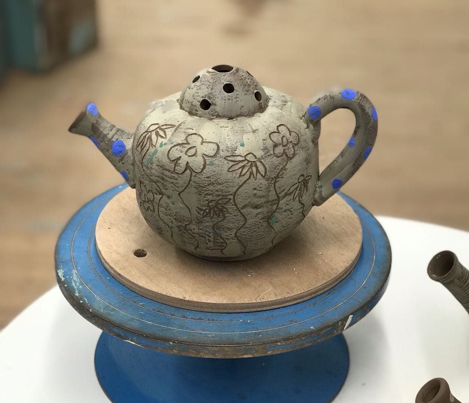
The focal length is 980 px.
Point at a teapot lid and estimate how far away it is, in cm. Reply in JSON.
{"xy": [223, 94], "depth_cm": 78.4}
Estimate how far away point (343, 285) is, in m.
0.827
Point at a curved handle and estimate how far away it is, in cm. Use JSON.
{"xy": [354, 144], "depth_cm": 81.9}
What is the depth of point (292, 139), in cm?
78.9
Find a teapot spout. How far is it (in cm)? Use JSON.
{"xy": [107, 140], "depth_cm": 83.3}
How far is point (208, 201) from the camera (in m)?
0.774
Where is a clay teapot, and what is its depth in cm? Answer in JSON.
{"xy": [230, 160], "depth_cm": 76.6}
